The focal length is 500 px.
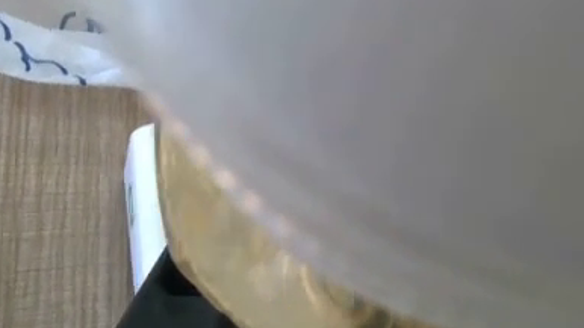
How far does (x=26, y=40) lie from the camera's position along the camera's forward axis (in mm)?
214

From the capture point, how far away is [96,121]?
23.8 cm

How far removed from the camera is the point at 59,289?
0.207 meters

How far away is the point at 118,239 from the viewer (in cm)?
22.1

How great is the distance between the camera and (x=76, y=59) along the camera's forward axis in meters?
0.227

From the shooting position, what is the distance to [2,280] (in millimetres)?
203

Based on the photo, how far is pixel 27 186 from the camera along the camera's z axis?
0.219m

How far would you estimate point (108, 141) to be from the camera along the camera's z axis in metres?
0.236

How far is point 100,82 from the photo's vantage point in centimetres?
24.0

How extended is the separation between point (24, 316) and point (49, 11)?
0.124m

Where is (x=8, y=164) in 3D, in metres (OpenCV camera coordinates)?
(-0.119, 0.000, 0.221)

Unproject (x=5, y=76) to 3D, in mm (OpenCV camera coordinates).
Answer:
(-127, -39, 235)

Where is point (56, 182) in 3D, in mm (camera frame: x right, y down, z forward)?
(-100, 8, 223)
